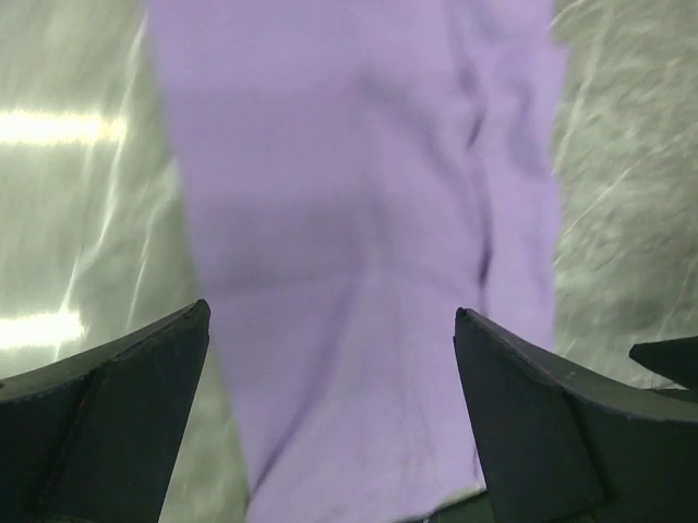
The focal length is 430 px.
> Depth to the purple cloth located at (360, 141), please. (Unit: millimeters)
259
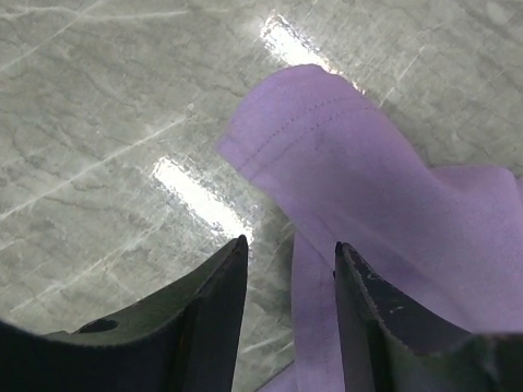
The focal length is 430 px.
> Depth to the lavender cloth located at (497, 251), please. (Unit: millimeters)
143
